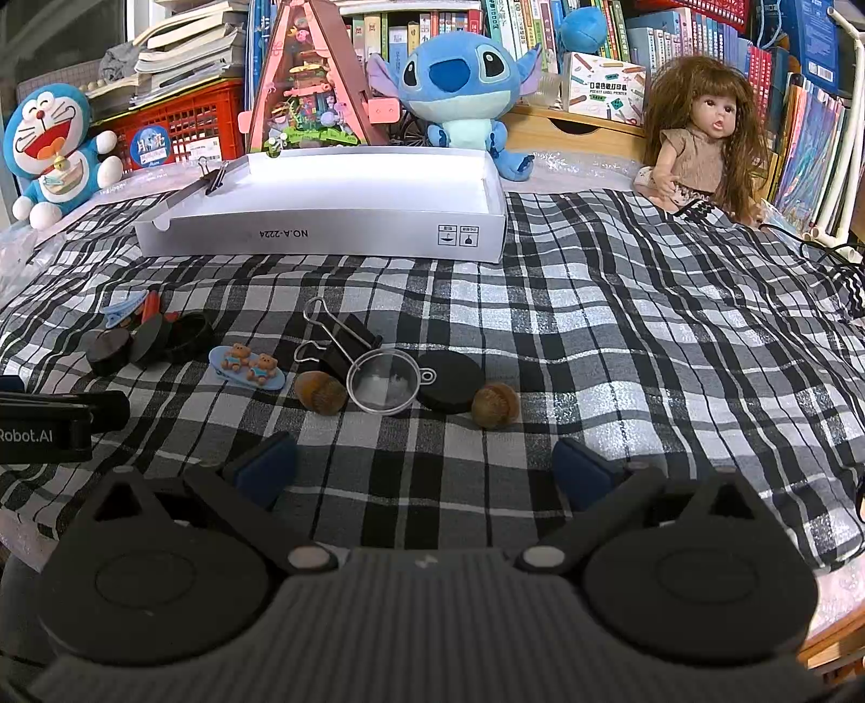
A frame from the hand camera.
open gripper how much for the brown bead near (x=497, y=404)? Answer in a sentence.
Edge to edge, the brown bead near (x=497, y=404) spans 0.8 inches.
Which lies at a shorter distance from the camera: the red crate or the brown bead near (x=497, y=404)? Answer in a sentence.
Between the brown bead near (x=497, y=404) and the red crate, the nearer to the camera turns out to be the brown bead.
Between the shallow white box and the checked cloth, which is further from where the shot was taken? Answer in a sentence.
Between the checked cloth and the shallow white box, the one lying at greater depth is the shallow white box.
